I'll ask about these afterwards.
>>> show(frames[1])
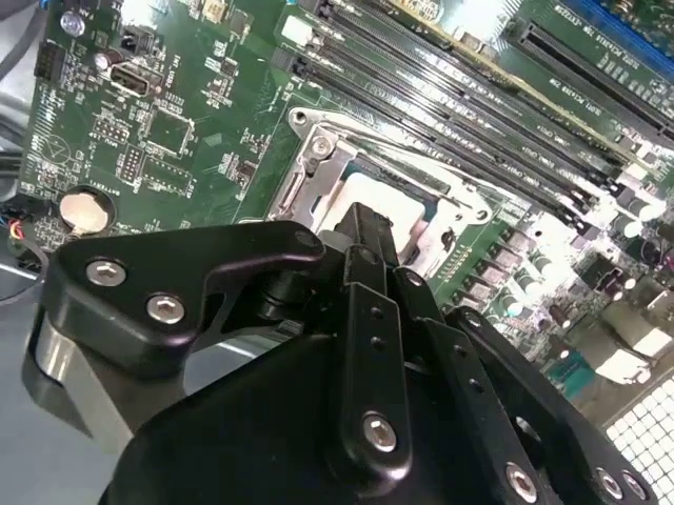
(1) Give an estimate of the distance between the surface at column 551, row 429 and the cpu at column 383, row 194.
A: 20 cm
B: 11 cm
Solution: B
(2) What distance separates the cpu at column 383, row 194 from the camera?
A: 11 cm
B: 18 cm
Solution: B
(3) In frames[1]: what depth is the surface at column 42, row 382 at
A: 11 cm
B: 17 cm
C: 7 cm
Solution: C
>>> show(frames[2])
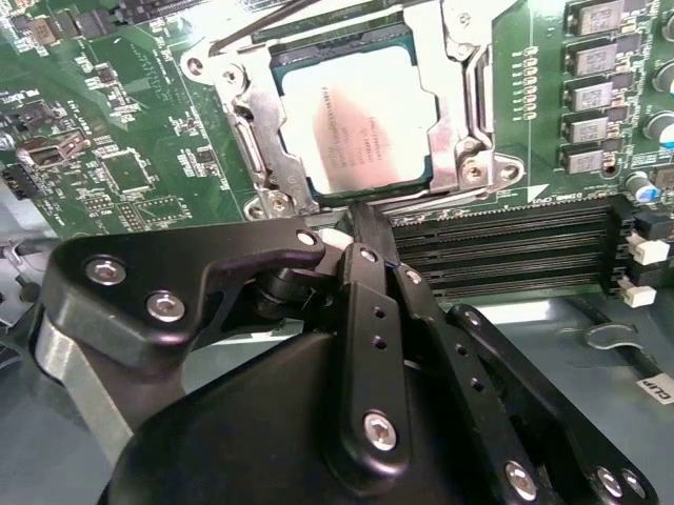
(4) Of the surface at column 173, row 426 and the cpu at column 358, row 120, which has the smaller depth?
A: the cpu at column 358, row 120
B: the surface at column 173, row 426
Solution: B
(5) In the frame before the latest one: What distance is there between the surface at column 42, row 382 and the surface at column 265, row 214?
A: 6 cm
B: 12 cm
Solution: B
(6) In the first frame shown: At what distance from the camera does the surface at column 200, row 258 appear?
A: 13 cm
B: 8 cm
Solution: B
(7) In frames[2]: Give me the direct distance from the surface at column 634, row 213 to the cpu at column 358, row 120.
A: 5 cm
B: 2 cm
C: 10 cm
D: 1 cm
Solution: C
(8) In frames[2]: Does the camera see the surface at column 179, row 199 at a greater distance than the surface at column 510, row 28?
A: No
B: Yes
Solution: B
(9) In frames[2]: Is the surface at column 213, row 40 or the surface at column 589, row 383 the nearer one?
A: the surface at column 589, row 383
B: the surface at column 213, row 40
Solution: B
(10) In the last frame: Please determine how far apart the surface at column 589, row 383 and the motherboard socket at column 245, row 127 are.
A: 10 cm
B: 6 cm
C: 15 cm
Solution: C
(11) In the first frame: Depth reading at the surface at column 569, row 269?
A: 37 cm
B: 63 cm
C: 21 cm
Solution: C
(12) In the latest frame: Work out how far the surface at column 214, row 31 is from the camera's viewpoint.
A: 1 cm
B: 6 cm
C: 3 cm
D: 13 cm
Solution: D
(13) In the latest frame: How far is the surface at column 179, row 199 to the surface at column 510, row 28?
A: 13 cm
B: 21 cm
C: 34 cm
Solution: A
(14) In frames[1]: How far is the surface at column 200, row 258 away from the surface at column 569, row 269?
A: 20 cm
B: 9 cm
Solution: A
